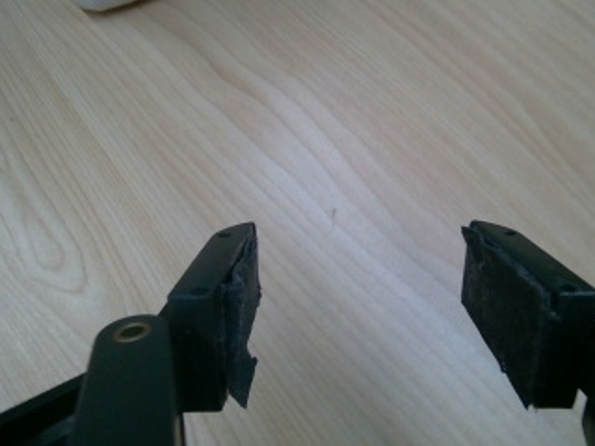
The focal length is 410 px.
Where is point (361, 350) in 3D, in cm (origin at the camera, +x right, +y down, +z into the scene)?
(2.6, 5.2, 16.2)

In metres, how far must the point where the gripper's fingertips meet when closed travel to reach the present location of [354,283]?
0.07

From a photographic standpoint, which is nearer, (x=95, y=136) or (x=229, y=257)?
(x=229, y=257)

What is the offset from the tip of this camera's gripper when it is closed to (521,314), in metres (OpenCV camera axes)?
(0.025, 0.011, -0.039)

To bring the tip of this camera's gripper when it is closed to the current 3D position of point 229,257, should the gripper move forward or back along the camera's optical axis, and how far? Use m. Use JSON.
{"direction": "back", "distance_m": 0.027}

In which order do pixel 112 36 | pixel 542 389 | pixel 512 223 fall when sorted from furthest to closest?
pixel 112 36, pixel 512 223, pixel 542 389

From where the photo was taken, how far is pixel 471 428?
0.15m

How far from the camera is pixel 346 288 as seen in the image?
0.17 meters

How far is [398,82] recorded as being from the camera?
0.739 ft

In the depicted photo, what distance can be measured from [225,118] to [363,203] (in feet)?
0.27

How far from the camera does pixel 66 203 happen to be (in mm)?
181

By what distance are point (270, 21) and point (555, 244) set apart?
0.20 m

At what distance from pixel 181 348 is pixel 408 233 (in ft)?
0.45

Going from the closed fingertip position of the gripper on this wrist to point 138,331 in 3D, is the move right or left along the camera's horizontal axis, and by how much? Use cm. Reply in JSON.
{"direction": "left", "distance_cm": 4.3}

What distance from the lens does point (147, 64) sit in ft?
0.71

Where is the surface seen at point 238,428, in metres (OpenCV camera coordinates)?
(-0.021, 0.075, 0.149)

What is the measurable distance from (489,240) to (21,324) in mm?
168

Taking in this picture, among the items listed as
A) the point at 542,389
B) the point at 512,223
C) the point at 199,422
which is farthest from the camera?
the point at 512,223

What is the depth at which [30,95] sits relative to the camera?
0.665 ft

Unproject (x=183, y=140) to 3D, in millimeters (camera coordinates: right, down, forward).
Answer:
(-55, -40, 199)

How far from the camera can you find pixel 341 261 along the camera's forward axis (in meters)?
0.18

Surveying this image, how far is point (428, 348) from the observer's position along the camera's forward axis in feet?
0.54

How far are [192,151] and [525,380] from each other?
6.60 inches

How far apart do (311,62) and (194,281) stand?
184 millimetres

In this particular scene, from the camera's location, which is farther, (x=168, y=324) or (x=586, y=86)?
(x=586, y=86)

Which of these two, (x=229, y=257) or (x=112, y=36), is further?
(x=112, y=36)

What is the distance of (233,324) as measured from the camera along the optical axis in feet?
0.26
